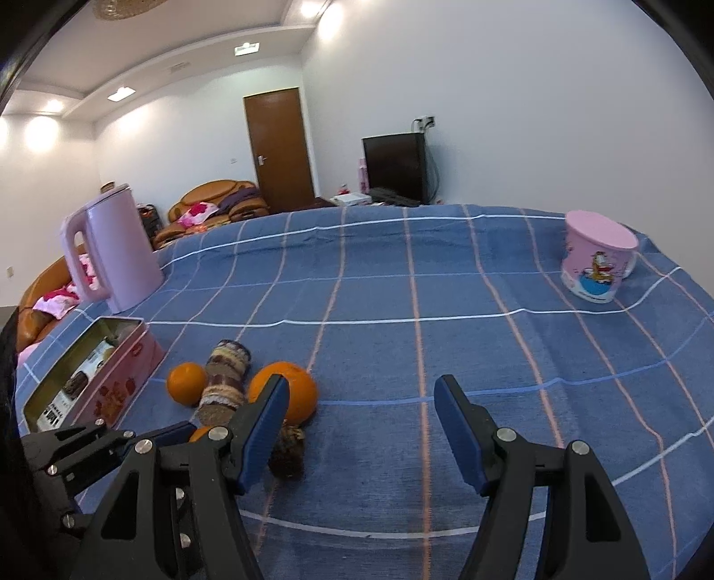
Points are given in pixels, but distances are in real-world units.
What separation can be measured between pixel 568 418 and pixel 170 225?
3.974 m

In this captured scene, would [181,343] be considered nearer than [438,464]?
No

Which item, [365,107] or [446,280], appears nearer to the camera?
[446,280]

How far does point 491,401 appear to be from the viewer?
162 mm

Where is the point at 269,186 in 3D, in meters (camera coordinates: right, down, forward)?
(-1.411, -1.882, 3.836)

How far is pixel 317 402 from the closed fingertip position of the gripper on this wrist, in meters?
0.072

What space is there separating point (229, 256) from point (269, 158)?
13.388 ft

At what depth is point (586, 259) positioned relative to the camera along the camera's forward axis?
0.732 feet

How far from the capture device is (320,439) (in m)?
0.161

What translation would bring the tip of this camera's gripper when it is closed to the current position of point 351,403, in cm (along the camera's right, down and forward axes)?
(-0.7, 3.1, 5.4)

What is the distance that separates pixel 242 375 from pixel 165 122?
464.3 centimetres

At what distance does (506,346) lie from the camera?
20.2 centimetres

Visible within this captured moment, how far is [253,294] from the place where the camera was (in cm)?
33.4

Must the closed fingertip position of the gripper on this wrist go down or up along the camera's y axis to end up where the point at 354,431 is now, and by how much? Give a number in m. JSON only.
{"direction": "down", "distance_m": 0.043}

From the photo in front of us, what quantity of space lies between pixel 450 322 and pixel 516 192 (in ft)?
3.691

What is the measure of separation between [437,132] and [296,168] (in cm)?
317.7

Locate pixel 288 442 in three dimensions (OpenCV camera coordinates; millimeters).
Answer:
(-38, 72, 130)

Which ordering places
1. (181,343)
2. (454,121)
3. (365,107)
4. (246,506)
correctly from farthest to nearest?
(365,107) → (454,121) → (181,343) → (246,506)

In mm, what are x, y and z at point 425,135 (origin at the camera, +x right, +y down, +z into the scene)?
(402, -1058, 1423)

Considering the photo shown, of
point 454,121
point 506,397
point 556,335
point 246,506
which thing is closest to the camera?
point 246,506

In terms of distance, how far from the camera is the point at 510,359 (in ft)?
0.620

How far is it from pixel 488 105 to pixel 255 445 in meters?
1.437

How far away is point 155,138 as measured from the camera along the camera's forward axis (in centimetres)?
264.2

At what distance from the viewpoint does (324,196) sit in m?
3.976

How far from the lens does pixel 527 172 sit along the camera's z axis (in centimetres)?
91.3

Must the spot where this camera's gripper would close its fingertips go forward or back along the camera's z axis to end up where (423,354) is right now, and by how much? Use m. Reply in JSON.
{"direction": "forward", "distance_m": 0.085}
